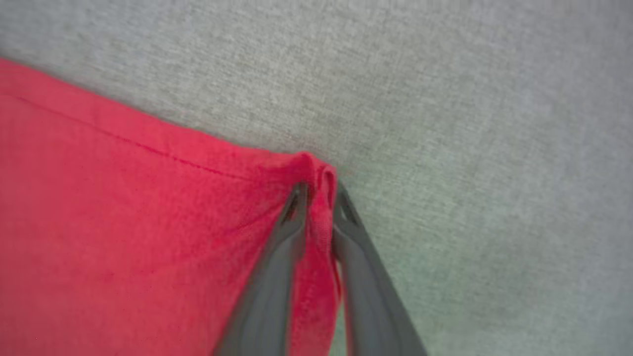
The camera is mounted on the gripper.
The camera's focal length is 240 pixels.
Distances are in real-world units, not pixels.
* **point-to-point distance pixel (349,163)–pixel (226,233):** 5.4 centimeters
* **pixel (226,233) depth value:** 9.0 centimeters
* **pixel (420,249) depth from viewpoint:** 10.2 centimeters
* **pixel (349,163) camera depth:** 9.5 centimeters
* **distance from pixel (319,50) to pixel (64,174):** 10.2 centimeters
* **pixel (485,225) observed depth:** 10.5 centimeters
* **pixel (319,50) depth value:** 9.0 centimeters
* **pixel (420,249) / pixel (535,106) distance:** 8.0 centimeters
